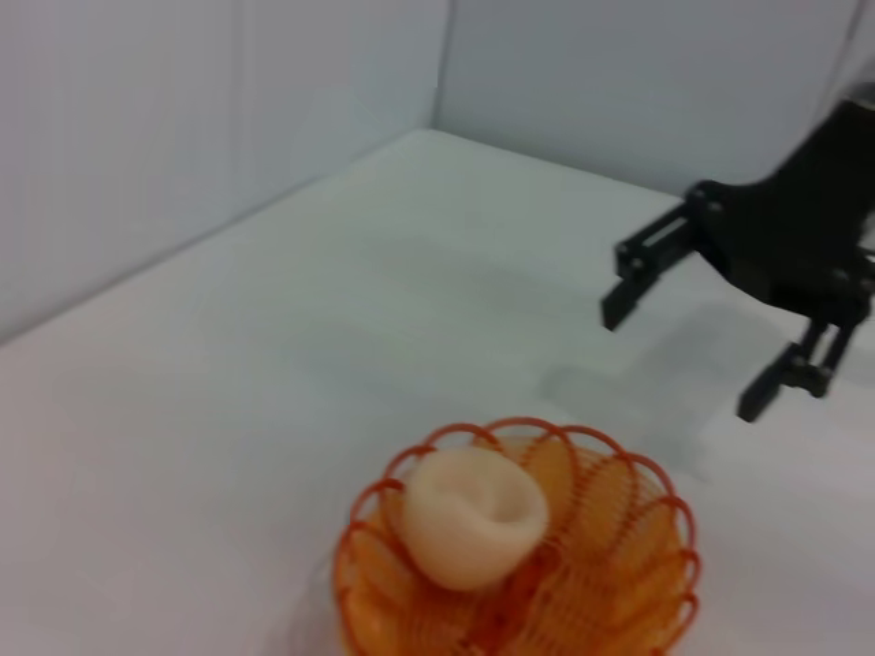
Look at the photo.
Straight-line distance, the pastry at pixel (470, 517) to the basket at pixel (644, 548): 88 millimetres.
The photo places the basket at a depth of 365 millimetres.
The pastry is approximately 57 millimetres in width.
